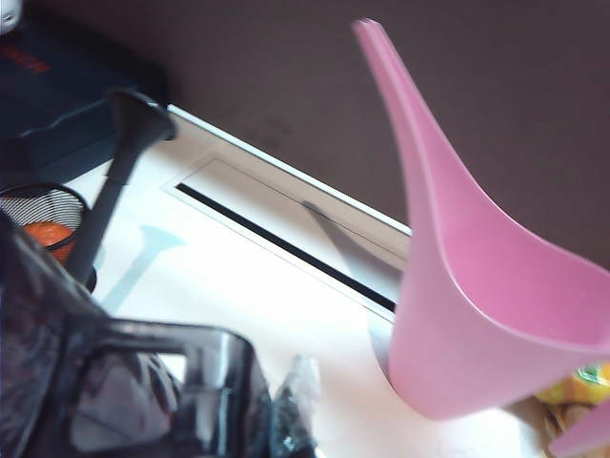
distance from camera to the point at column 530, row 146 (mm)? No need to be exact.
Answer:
459
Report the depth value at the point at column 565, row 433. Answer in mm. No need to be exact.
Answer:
370
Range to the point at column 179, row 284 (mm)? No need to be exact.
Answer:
484
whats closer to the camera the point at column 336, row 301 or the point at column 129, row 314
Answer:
point at column 129, row 314
